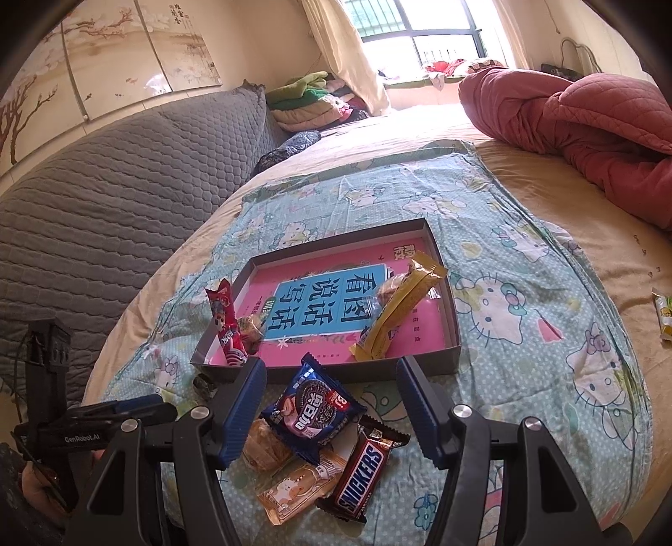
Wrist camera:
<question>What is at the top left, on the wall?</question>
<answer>It is a multi-panel picture showing bare tree branches.</answer>
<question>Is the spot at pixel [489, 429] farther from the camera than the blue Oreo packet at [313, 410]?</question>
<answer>No</answer>
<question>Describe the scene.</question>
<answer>A two-jawed gripper reaches over a bed where wrapped snacks lie in and in front of a shallow box. The box sits on a light blue cartoon-cat cloth, with folded fabrics, a bunched quilt and a bright window further back.</answer>
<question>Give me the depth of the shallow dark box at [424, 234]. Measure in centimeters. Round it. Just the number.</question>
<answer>36</answer>
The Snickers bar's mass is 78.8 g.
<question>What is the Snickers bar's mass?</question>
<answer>78.8 g</answer>
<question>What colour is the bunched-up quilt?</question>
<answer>Dusky red</answer>
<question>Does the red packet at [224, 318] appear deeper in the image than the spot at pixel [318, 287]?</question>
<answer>No</answer>
